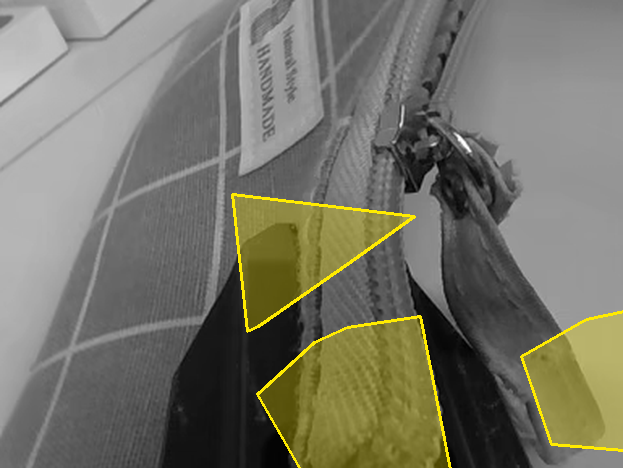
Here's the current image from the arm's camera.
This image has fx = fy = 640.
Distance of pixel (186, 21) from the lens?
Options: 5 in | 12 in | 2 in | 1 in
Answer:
12 in
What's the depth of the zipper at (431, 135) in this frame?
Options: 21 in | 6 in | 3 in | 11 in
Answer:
3 in
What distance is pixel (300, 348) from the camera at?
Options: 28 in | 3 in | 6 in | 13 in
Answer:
3 in
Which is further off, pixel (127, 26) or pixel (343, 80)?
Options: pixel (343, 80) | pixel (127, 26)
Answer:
pixel (127, 26)
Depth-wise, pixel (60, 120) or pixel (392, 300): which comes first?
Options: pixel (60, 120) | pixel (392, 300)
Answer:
pixel (392, 300)
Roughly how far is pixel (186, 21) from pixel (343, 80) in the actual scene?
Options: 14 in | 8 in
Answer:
8 in
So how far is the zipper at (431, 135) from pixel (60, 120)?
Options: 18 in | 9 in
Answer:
9 in
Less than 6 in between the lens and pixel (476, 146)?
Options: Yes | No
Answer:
Yes
